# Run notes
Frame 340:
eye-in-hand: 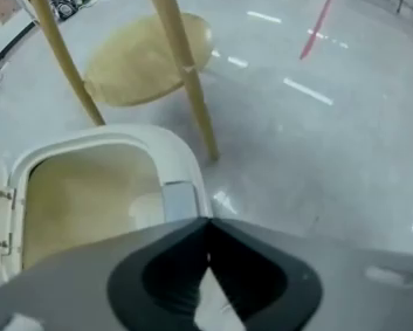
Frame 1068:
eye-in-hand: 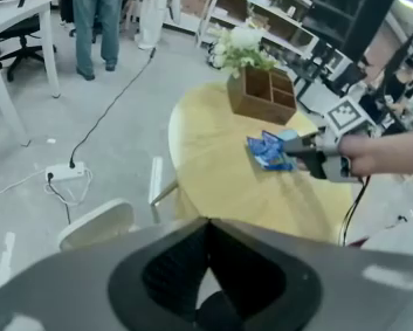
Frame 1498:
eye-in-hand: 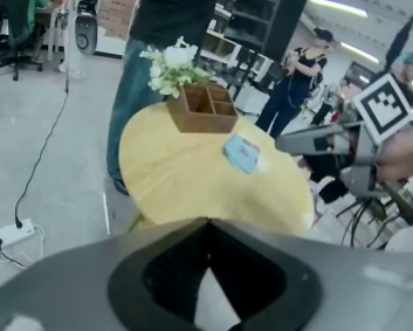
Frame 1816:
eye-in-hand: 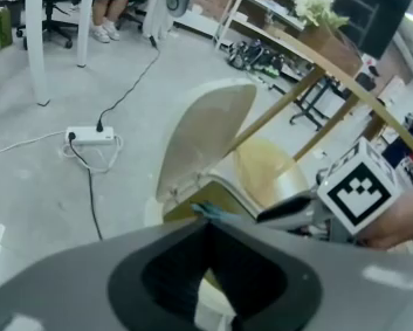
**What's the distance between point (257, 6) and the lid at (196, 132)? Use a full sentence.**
The real-world distance between point (257, 6) and the lid at (196, 132) is approximately 337.3 centimeters.

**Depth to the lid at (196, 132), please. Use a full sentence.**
Relative to the camera, the lid at (196, 132) sits at a depth of 22.1 centimeters.

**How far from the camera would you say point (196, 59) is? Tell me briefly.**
The camera is separated from point (196, 59) by 186.0 centimeters.

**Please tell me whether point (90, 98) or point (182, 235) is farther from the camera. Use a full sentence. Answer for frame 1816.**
Of point (90, 98) and point (182, 235), the camera is farther from point (90, 98).

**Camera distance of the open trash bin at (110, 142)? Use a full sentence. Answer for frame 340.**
Looking through the camera, the open trash bin at (110, 142) is about 18.1 centimeters away.

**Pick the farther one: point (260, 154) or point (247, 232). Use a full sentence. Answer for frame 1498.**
Of point (260, 154) and point (247, 232), the one farther from the camera is point (260, 154).

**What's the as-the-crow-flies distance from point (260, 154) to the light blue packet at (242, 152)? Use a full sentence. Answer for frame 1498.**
A string stretched from point (260, 154) to the light blue packet at (242, 152) would measure 10.8 centimeters.

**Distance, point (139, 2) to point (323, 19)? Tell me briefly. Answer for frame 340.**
Between point (139, 2) and point (323, 19), the distance is 140.9 centimeters.

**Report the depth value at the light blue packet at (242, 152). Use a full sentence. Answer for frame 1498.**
The range from the camera to the light blue packet at (242, 152) is 51.5 centimeters.

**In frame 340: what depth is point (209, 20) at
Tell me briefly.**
The camera sees point (209, 20) at a depth of 80.2 centimeters.

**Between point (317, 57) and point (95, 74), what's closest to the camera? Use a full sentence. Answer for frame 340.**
Comparing point (317, 57) with point (95, 74), the nearer to the camera is point (95, 74).

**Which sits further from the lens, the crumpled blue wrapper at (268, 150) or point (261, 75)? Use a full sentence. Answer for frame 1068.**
Checking point (261, 75) against the crumpled blue wrapper at (268, 150), the farther from the camera turns out to be point (261, 75).

